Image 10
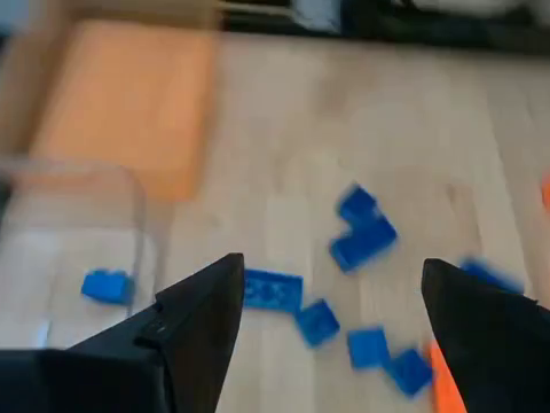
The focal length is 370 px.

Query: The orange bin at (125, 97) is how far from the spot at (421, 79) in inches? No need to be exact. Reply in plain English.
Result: Roughly 14 in in a straight line.
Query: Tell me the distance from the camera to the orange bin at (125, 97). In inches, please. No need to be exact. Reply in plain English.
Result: It's roughly 17 in from the lens.
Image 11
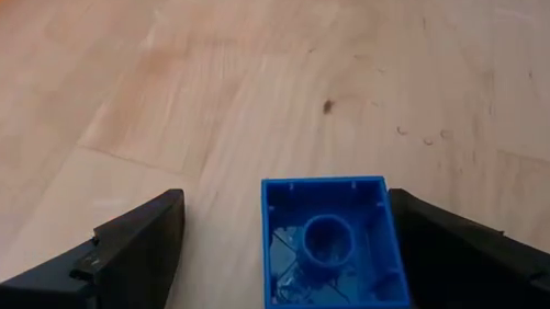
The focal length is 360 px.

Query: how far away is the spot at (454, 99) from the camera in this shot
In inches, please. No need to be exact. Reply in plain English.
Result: About 4 in from the camera.
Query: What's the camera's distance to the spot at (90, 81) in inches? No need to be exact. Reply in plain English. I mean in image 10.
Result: Maybe 17 in.
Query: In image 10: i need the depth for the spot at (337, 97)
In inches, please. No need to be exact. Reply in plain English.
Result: Its depth is about 18 in.
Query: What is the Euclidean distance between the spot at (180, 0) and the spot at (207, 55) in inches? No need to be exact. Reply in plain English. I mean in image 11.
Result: About 1 in apart.
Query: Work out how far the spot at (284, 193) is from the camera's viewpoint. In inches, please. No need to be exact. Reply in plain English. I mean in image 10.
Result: The spot at (284, 193) sits about 16 in away.
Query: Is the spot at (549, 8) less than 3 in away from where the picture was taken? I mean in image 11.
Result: no
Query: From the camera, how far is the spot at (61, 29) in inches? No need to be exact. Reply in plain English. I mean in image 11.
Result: Around 4 in.
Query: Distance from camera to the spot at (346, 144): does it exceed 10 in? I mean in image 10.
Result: yes
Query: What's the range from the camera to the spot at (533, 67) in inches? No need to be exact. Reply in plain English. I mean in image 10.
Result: That's 20 in.
